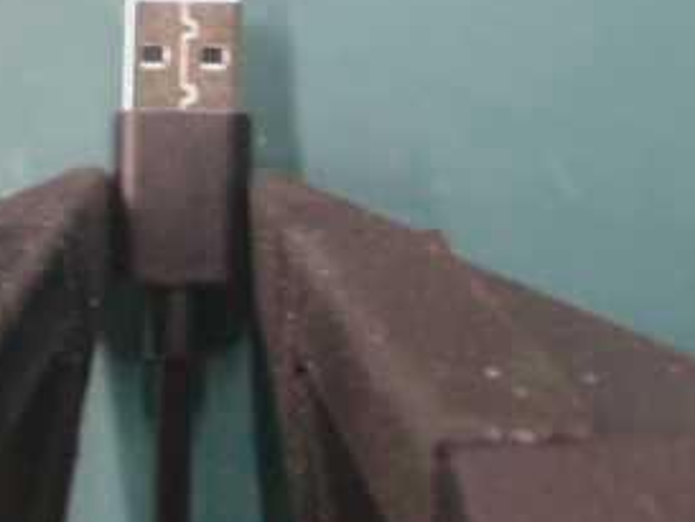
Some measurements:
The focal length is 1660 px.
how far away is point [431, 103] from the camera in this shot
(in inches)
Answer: Point [431, 103] sits about 6.1 inches away.
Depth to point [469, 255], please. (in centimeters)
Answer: Its depth is about 15.3 centimeters.
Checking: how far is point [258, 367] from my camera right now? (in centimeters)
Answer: Maybe 16.9 centimeters.
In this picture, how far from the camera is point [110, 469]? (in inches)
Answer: Roughly 6.3 inches from the viewpoint.
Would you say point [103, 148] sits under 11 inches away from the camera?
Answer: yes
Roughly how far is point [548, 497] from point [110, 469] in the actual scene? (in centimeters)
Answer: About 8.6 centimeters, straight-line.
